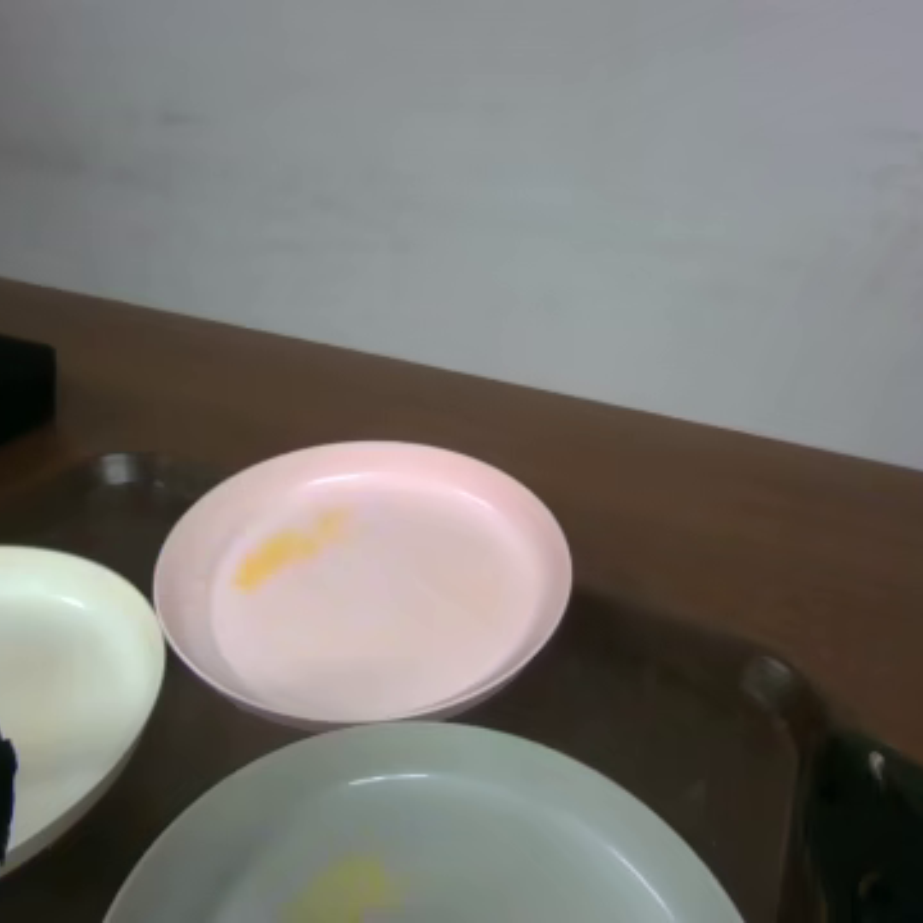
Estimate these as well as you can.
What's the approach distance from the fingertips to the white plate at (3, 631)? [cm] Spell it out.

Twenty-three centimetres

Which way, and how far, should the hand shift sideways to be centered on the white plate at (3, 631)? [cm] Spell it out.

Left by eighteen centimetres

